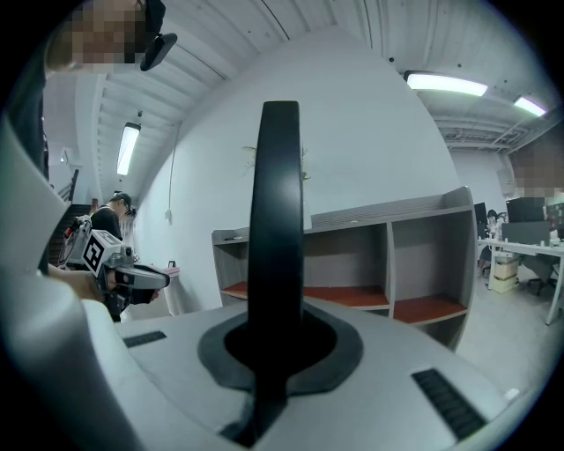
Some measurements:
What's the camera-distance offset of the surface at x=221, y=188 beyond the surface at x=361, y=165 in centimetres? The surface at x=221, y=188 sits 34.3 cm further back.
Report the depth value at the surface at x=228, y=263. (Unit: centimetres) It's about 60.7 cm away.
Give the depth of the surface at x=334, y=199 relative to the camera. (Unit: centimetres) I'd say 47.2 cm.
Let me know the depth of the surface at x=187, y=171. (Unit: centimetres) Approximately 104.6 cm.
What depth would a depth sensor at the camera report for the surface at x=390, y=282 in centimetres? Around 25.7 cm.
